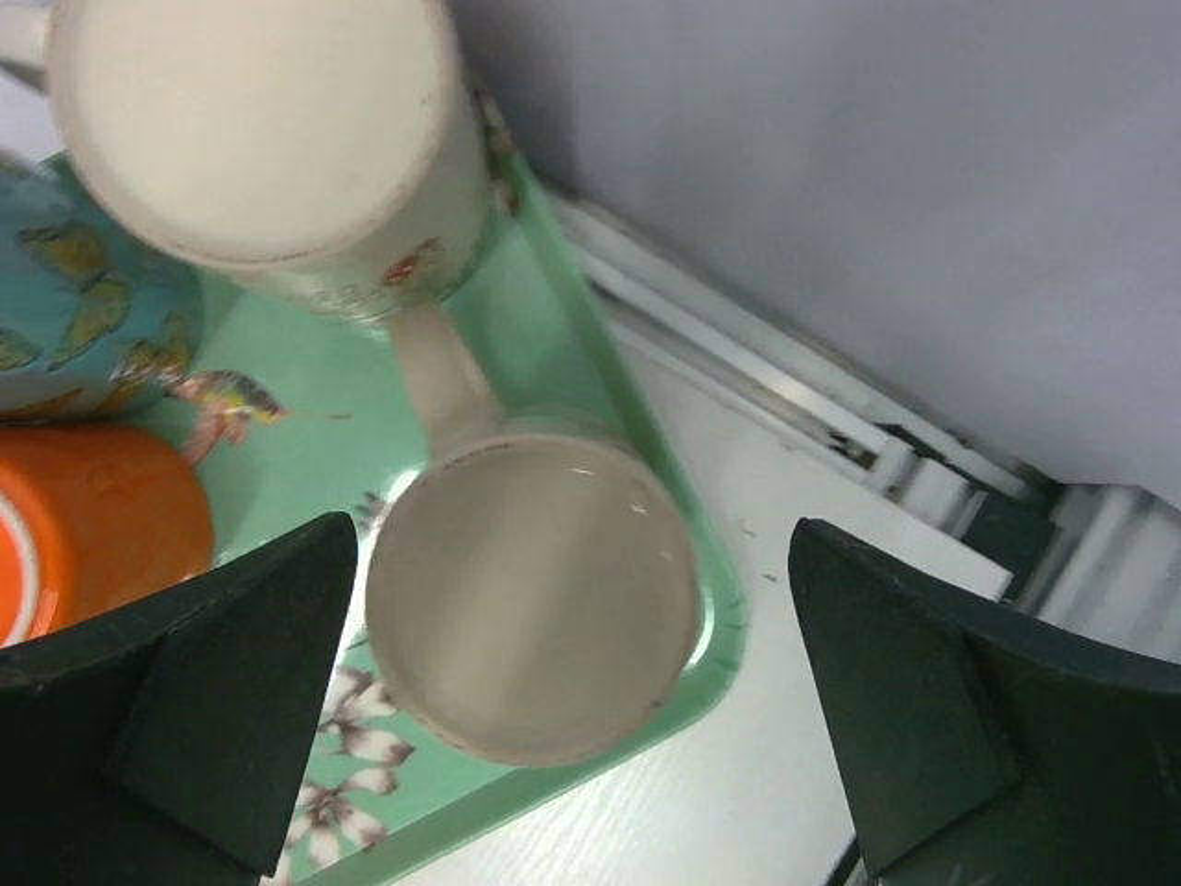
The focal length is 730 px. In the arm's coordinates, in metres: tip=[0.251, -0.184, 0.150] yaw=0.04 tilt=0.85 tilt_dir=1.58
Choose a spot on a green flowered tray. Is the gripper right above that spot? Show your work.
Green flowered tray: at (606, 360)
Spot straight below the gripper: (571, 526)
Gap right in the picture ≈ 0.015 m
Gap up in the picture ≈ 0.047 m
Picture right, in the arm's axes = (cos(yaw), sin(yaw)) = (cos(0.04), sin(0.04)) = (0.999, 0.040)
Picture up, in the arm's axes = (-sin(yaw), cos(yaw)) = (-0.040, 0.999)
Move = gap right × picture right + gap up × picture up = 0.015 × (0.999, 0.040) + 0.047 × (-0.040, 0.999) = (0.013, 0.048) m
New position = tip + move = (0.251, -0.184) + (0.013, 0.048) = (0.264, -0.136) m
Length of the move = √(0.013² + 0.048²) = 0.050 m
Lined up (within 0.02 m)? 0.050 ≥ 0.02, so no
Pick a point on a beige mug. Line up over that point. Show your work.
Beige mug: at (537, 617)
Spot straight below the gripper: (571, 526)
Gap right in the picture ≈ -0.007 m
Gap up in the picture ≈ -0.020 m
Picture right, in the arm's axes = (cos(yaw), sin(yaw)) = (cos(0.04), sin(0.04)) = (0.999, 0.040)
Picture up, in the arm's axes = (-sin(yaw), cos(yaw)) = (-0.040, 0.999)
Move = gap right × picture right + gap up × picture up = -0.007 × (0.999, 0.040) + (-0.020) × (-0.040, 0.999) = (-0.006, -0.020) m
New position = tip + move = (0.251, -0.184) + (-0.006, -0.020) = (0.245, -0.204) m
Length of the move = √((-0.006)² + (-0.020)²) = 0.021 m
Already lined up (within 0.02 m)? 0.021 ≥ 0.02, so no
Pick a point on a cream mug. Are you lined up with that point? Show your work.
Cream mug: at (259, 128)
Spot straight below the gripper: (571, 526)
Gap right in the picture ≈ -0.077 m
Gap up in the picture ≈ 0.096 m
Picture right, in the arm's axes = (cos(yaw), sin(yaw)) = (cos(0.04), sin(0.04)) = (0.999, 0.040)
Picture up, in the arm's axes = (-sin(yaw), cos(yaw)) = (-0.040, 0.999)
Move = gap right × picture right + gap up × picture up = -0.077 × (0.999, 0.040) + 0.096 × (-0.040, 0.999) = (-0.081, 0.093) m
New position = tip + move = (0.251, -0.184) + (-0.081, 0.093) = (0.170, -0.091) m
Length of the move = √((-0.081)² + 0.093²) = 0.123 m
Lined up (within 0.02 m)? 0.123 ≥ 0.02, so no
